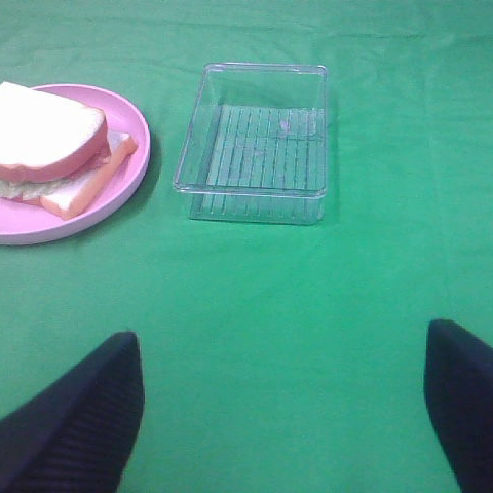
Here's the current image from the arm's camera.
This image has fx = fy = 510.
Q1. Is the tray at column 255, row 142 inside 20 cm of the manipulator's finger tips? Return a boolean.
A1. false

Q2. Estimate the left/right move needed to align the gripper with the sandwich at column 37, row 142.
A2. 20.6 cm left or so.

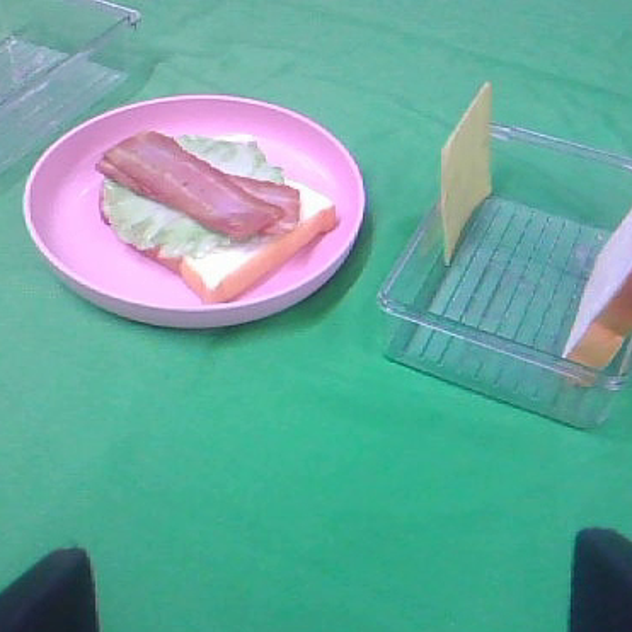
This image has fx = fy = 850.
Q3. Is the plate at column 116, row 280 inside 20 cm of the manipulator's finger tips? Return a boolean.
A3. false

